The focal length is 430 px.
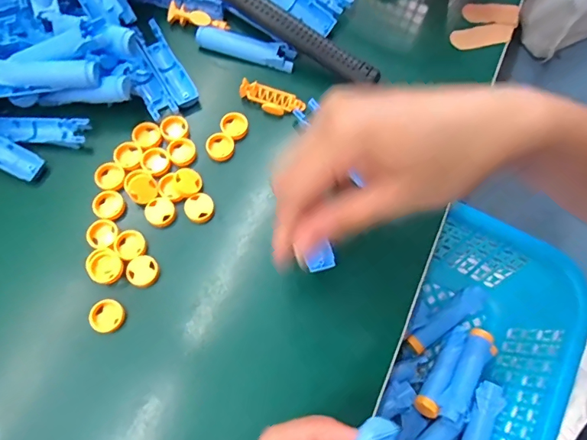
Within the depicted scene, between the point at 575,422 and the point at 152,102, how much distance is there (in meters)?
0.389

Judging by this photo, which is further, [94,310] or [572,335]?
[572,335]

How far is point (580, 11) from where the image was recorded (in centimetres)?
119.4

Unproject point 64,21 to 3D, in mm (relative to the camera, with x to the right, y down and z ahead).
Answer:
(-158, -137, 295)

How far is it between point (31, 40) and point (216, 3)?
13.6 centimetres

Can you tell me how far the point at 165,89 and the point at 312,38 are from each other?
11.3cm

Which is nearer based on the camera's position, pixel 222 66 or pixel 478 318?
pixel 222 66

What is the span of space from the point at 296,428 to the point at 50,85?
261 mm

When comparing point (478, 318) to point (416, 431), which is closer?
point (416, 431)

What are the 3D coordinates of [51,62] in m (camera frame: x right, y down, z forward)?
(-0.161, -0.105, 0.285)

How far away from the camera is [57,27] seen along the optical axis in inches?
11.55

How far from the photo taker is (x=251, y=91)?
31.4 cm

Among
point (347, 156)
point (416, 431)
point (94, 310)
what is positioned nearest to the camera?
point (347, 156)

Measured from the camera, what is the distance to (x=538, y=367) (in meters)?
0.326

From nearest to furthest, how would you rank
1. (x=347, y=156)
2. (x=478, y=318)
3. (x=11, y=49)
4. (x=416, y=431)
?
(x=347, y=156) → (x=11, y=49) → (x=416, y=431) → (x=478, y=318)

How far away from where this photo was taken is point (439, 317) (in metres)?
0.372

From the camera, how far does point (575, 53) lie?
1227mm

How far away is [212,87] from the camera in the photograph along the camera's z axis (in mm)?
335

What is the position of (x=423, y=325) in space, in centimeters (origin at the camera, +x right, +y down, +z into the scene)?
(11.2, 9.1, 36.8)

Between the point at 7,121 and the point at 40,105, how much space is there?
0.085 feet

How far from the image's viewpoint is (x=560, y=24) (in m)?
1.204

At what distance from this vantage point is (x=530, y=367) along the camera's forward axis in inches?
13.13

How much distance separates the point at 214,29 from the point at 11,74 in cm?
14.4
